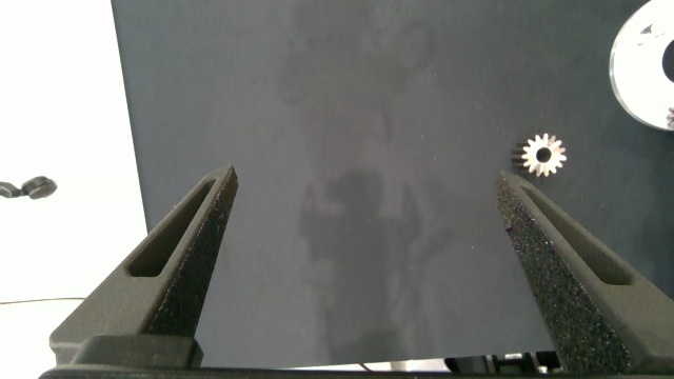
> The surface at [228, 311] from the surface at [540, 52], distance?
Roughly 0.448 m
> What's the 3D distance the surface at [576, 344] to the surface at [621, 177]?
Roughly 0.374 m
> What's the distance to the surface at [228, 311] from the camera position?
Roughly 0.402 m
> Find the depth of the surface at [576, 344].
Roughly 0.080 m
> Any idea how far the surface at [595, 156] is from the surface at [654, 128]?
Roughly 0.063 m
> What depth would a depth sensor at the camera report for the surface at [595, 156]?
Roughly 0.358 m
